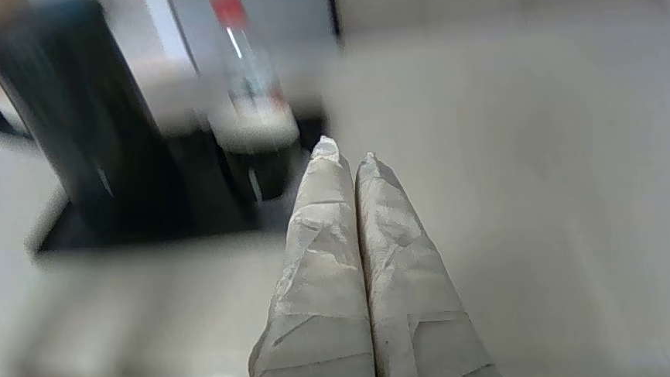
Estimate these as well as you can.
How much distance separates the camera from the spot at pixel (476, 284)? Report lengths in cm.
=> 45.0 centimetres
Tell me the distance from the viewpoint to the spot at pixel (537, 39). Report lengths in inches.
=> 29.1 inches
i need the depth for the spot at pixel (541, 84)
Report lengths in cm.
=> 66.9 centimetres
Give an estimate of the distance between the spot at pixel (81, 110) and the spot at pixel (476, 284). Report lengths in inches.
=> 16.9 inches
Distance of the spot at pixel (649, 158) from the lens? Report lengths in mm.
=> 544 millimetres
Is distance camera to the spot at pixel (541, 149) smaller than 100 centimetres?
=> yes
